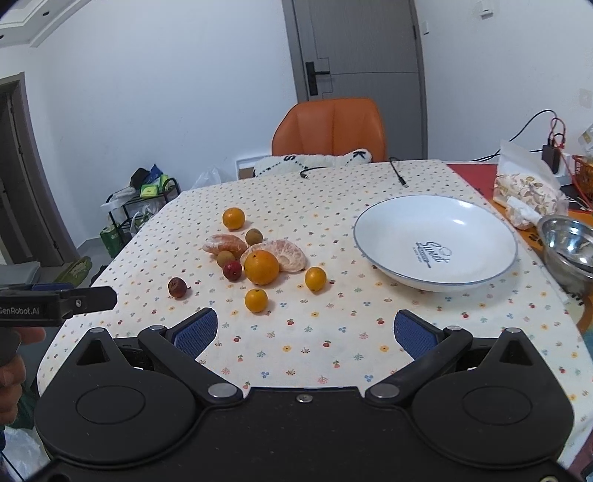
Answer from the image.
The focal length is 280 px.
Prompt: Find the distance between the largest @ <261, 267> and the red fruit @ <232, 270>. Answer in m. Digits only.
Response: 0.045

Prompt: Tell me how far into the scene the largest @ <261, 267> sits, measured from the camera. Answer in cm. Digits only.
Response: 31.2

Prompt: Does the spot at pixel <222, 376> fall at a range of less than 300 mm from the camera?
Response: Yep.

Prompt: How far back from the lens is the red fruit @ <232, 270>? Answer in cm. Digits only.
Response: 33.3

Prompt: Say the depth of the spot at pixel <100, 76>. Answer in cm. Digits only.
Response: 142.4

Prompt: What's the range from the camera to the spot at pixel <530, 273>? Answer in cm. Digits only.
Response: 25.3

